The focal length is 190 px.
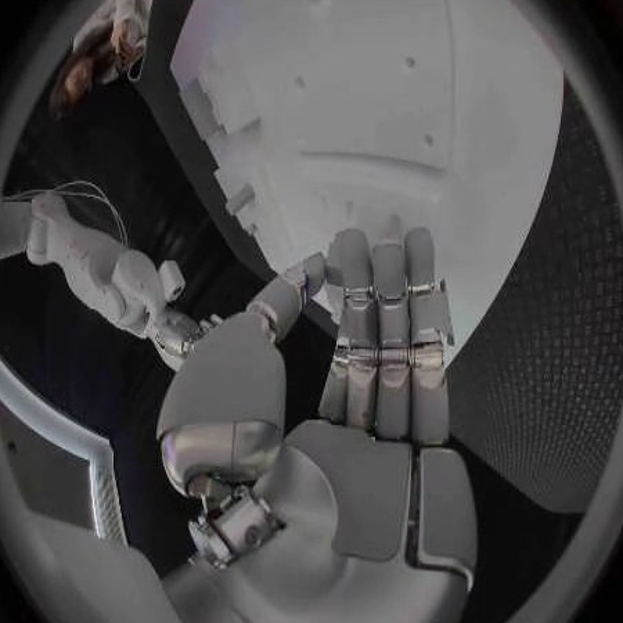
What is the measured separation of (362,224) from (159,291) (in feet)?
1.063

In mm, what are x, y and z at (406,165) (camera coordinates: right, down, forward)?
(53, -67, 87)

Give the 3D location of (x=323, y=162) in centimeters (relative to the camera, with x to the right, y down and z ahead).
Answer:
(0.9, -9.1, 12.8)

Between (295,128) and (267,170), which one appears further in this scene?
(267,170)

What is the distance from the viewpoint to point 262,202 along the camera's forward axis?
21.8cm

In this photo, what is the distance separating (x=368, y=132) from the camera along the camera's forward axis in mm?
83

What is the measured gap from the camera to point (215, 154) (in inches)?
9.44

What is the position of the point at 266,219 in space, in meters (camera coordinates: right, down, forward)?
(-0.062, -0.101, 0.244)

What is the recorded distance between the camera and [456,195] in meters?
0.076

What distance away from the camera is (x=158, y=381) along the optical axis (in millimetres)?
1114

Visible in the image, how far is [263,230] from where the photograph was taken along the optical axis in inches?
10.96

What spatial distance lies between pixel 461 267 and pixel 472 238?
0.068ft

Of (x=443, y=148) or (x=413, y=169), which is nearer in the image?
(x=443, y=148)

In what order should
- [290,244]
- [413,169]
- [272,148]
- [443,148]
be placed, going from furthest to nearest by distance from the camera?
[290,244] → [272,148] → [413,169] → [443,148]

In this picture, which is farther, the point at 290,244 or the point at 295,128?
the point at 290,244

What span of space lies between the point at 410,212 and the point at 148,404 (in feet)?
5.725

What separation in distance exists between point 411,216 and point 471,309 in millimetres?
74

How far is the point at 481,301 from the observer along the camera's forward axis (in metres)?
0.100

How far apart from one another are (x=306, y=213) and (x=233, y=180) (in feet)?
0.439

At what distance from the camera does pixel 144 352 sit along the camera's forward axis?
42.80 inches

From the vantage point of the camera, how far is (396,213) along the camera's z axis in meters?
0.106

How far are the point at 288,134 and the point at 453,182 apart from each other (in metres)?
0.123

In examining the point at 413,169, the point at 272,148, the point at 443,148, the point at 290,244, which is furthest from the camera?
the point at 290,244
